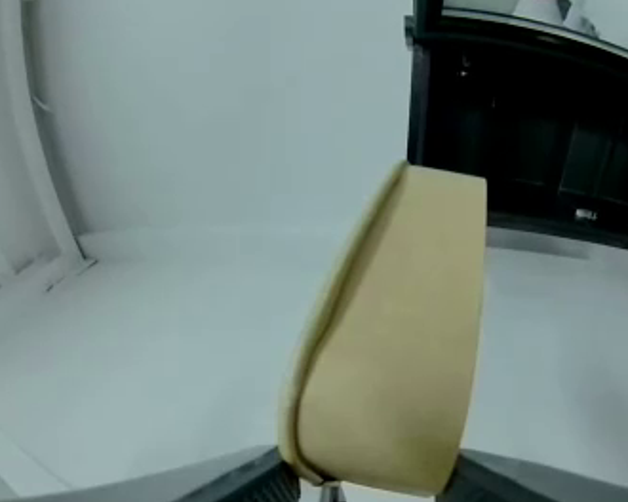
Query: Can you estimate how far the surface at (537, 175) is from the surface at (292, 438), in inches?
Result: Approx. 37.9 inches.
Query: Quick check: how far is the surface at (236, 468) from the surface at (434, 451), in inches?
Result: Approx. 2.6 inches.
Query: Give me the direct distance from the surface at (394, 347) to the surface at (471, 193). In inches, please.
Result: Approx. 2.9 inches.
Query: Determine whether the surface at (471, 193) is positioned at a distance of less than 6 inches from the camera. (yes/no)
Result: Yes.
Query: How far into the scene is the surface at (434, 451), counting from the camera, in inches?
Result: Approx. 2.9 inches.
